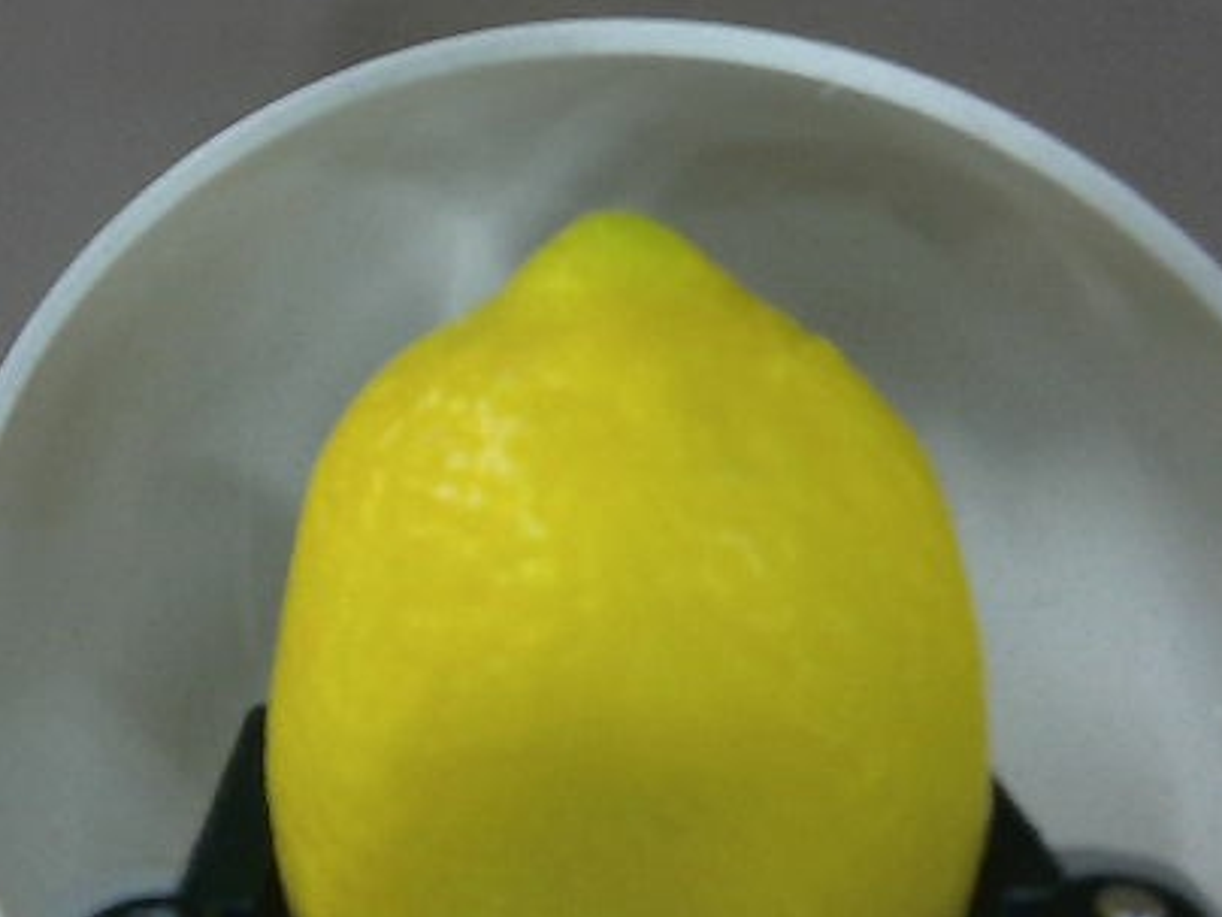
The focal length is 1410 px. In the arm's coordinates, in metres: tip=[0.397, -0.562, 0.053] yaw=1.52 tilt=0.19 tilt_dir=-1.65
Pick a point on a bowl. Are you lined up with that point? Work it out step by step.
Bowl: pixel (1211, 709)
Spot straight below the gripper: (632, 605)
Offset right in the picture: about 0.074 m
Offset up in the picture: about 0.000 m
Picture right, in the arm's axes = (cos(yaw), sin(yaw)) = (cos(1.52), sin(1.52)) = (0.051, 0.999)
Picture up, in the arm's axes = (-sin(yaw), cos(yaw)) = (-0.999, 0.051)
Move = offset right * picture right + offset up * picture up = 0.074 * (0.051, 0.999) + 0.000 * (-0.999, 0.051) = (0.004, 0.074) m
Goal = tip + move = (0.397, -0.562) + (0.004, 0.074) = (0.401, -0.488) m
Length of the move = sqrt(0.004^2 + 0.074^2) = 0.074 m
Lined up (within 0.02 m)? 0.074 >= 0.02, so no
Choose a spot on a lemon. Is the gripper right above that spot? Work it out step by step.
Lemon: pixel (624, 718)
Spot straight below the gripper: (632, 605)
Offset right in the picture: about 0.008 m
Offset up in the picture: about 0.024 m, after correcting for the viewing angle (in raw pixels, the point is below the landing spot)
Picture right, in the arm's axes = (cos(yaw), sin(yaw)) = (cos(1.52), sin(1.52)) = (0.051, 0.999)
Picture up, in the arm's axes = (-sin(yaw), cos(yaw)) = (-0.999, 0.051)
Move = offset right * picture right + offset up * picture up = 0.008 * (0.051, 0.999) + 0.024 * (-0.999, 0.051) = (-0.024, 0.009) m
Goal = tip + move = (0.397, -0.562) + (-0.024, 0.009) = (0.373, -0.553) m
Length of the move = sqrt((-0.024)^2 + 0.009^2) = 0.026 m
Lined up (within 0.02 m)? 0.026 >= 0.02, so no
